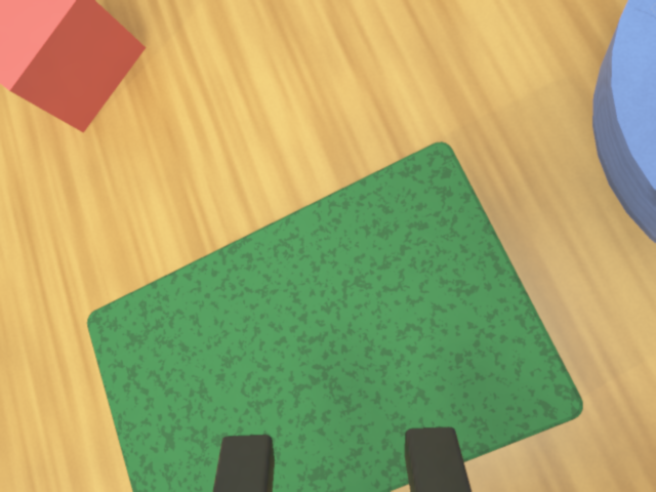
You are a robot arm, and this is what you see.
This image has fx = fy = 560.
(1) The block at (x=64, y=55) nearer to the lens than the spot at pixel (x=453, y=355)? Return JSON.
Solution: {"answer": false}
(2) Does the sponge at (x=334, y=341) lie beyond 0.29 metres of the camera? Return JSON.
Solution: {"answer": false}
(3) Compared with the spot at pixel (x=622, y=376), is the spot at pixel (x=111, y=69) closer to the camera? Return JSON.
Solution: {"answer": false}
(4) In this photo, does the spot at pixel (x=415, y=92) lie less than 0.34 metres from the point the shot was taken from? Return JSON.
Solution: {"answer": true}
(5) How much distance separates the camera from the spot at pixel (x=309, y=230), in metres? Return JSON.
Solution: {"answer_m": 0.145}
